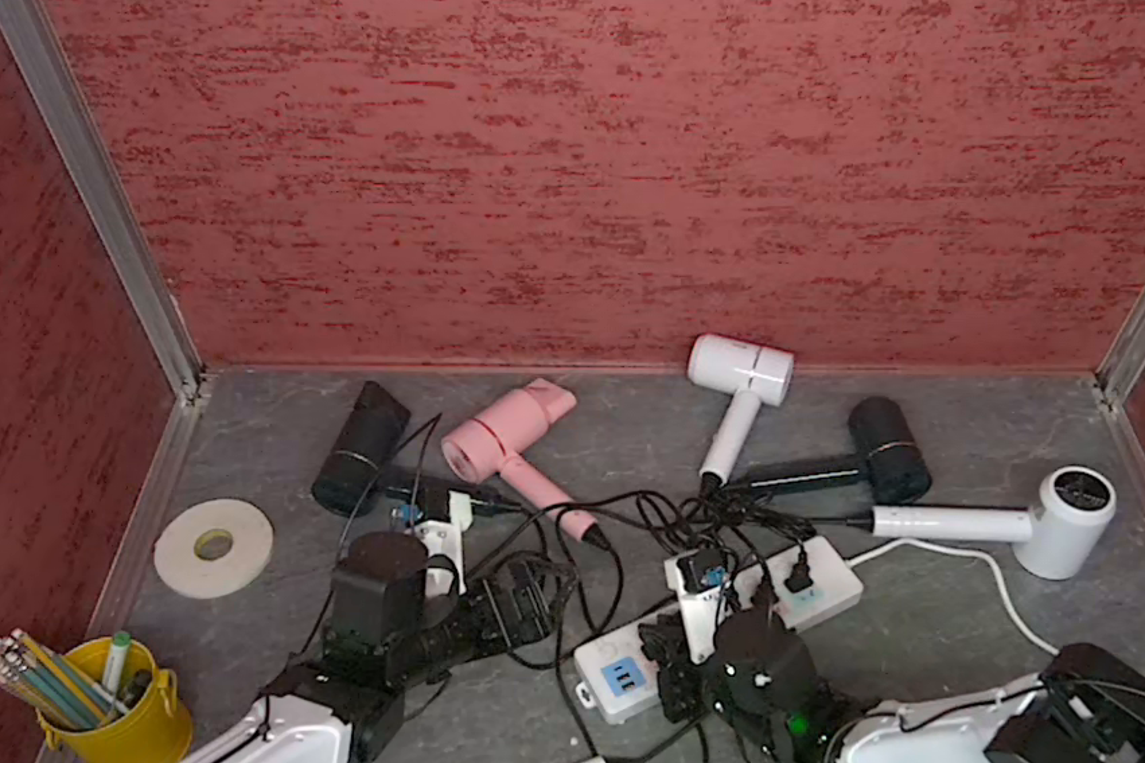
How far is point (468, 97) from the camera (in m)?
0.969
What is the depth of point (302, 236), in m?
1.107
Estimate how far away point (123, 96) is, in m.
0.974
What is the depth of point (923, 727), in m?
0.600
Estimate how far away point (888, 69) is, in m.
0.947
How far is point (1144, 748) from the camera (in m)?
0.547
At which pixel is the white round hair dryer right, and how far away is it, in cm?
(1063, 524), 98.2 cm
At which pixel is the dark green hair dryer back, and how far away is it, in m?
(887, 459), 1.085 m
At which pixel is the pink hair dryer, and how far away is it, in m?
(494, 440), 1.087 m
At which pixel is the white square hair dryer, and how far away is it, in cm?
(754, 376), 115.5 cm
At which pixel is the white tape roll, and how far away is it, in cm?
(253, 540), 106.4 cm
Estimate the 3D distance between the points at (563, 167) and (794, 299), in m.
0.328
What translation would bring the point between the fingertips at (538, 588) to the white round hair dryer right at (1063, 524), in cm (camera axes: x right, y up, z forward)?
52.1, 5.1, 10.8
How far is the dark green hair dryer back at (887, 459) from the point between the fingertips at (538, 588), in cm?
44.4
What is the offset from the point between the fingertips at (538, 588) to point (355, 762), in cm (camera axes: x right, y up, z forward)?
-10.6, -8.8, -22.4
